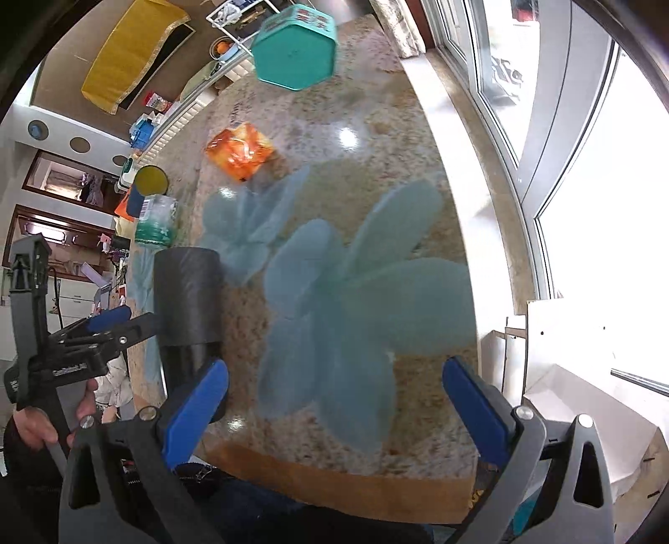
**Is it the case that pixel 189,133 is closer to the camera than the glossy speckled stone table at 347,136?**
no

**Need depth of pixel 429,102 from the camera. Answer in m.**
It's about 0.930 meters away.

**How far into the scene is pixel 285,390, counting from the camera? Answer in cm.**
About 21.8 centimeters from the camera.

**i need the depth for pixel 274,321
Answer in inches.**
It's 9.1 inches away.

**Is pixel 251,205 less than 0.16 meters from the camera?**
no

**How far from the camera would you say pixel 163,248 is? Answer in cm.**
It's about 33.8 centimeters away.

